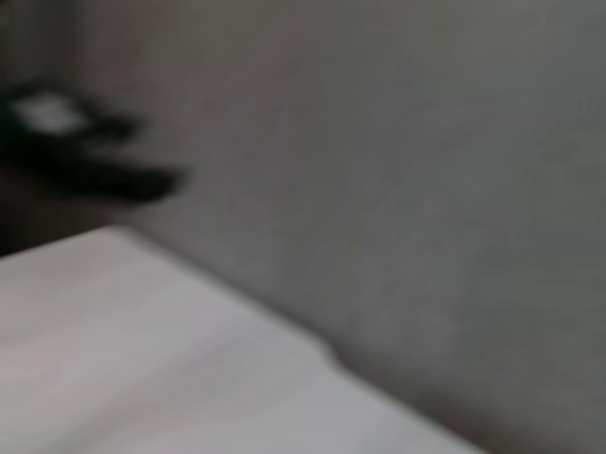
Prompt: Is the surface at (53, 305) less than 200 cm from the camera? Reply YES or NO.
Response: YES

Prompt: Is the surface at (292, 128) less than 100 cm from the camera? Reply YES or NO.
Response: YES

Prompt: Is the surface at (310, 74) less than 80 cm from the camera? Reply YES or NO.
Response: YES

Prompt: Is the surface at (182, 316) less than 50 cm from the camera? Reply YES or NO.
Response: NO

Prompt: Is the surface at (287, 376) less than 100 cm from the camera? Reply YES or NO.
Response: YES

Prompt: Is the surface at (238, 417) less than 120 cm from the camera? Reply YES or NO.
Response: YES

